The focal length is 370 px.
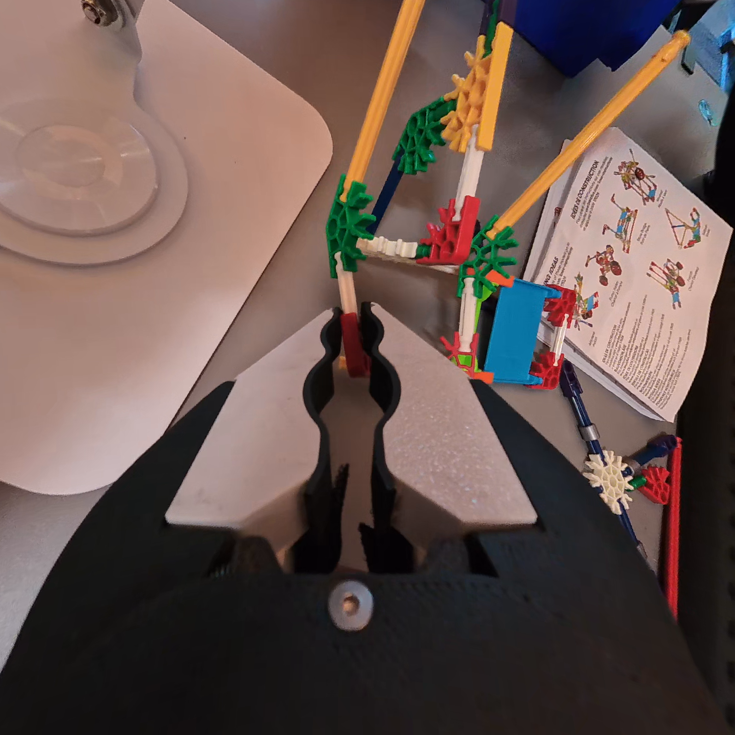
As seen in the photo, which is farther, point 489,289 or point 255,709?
point 489,289

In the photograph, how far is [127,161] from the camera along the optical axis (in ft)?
0.497

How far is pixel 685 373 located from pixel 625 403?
1.89 inches

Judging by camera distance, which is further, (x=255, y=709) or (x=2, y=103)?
(x=2, y=103)

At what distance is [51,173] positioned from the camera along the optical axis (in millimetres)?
139

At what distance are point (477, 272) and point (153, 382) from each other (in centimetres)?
14.3

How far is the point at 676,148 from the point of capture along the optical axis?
1.257 ft

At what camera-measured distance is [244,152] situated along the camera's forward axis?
184mm

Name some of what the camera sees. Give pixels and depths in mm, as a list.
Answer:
- blue panel [512,328]: 217 mm
- instruction booklet [630,269]: 276 mm
- red connector [353,347]: 135 mm
- rod-and-connector toy model [448,235]: 134 mm

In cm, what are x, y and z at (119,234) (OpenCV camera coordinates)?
(-10.4, -5.7, 14.9)

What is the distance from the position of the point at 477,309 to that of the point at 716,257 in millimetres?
268

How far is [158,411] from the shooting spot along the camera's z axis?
149 millimetres

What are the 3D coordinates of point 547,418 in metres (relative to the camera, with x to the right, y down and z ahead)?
(0.113, 0.030, 0.241)

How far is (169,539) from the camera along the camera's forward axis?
0.201 feet

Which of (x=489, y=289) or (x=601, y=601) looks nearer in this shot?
(x=601, y=601)

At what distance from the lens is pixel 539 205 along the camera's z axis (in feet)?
0.909

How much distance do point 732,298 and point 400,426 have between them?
0.400 m

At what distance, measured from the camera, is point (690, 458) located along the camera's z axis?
0.278 metres
